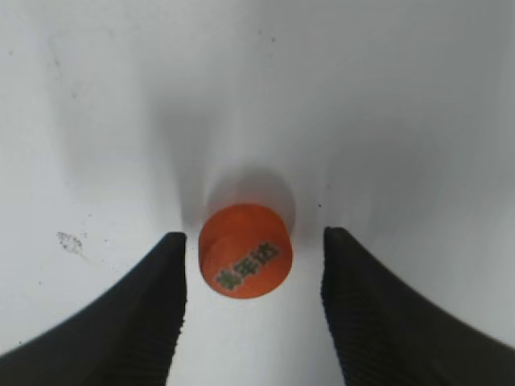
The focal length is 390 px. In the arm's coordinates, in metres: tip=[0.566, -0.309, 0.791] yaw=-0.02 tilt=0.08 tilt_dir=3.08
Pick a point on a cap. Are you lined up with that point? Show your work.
Cap: pixel (245, 260)
Going straight down, the gripper lands at: (255, 261)
Error right in the picture ≈ -0.003 m
Error up in the picture ≈ 0.005 m
Picture right, in the arm's axes = (cos(yaw), sin(yaw)) = (cos(-0.02), sin(-0.02)) = (1.000, -0.020)
Picture up, in the arm's axes = (-sin(yaw), cos(yaw)) = (0.020, 1.000)
Move = error right * picture right + error up * picture up = -0.003 * (1.000, -0.020) + 0.005 * (0.020, 1.000) = (-0.003, 0.005) m
New position = tip + move = (0.566, -0.309) + (-0.003, 0.005) = (0.563, -0.304) m
Length of the move = sqrt((-0.003)^2 + 0.005^2) = 0.006 m
Lined up (within 0.02 m)? 0.006 < 0.02, so yes
